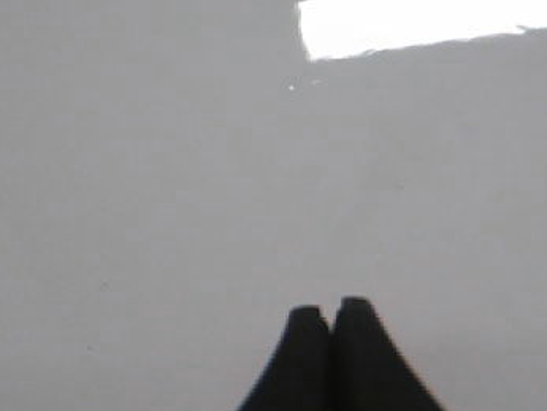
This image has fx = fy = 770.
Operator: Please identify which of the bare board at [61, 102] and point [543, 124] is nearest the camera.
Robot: point [543, 124]
